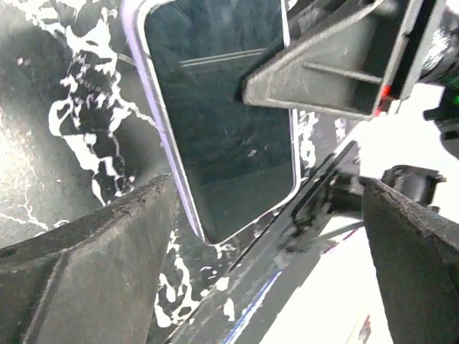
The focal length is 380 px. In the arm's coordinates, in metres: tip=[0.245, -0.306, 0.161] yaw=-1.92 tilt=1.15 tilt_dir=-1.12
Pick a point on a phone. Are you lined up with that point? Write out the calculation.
Phone: pixel (204, 18)
Going straight down, the gripper lands at: (164, 163)
Offset right in the image ≈ 0.004 m
Offset up in the image ≈ 0.066 m
Image right, in the arm's axes = (cos(yaw), sin(yaw)) = (cos(-1.92), sin(-1.92)) = (-0.342, -0.940)
Image up, in the arm's axes = (-sin(yaw), cos(yaw)) = (0.940, -0.342)
Move = offset right × image right + offset up × image up = 0.004 × (-0.342, -0.940) + 0.066 × (0.940, -0.342) = (0.061, -0.026) m
Goal = tip + move = (0.245, -0.306) + (0.061, -0.026) = (0.306, -0.332) m
Length of the move = √(0.061² + (-0.026)²) = 0.066 m
Lined up (within 0.02 m)? 0.066 ≥ 0.02, so no
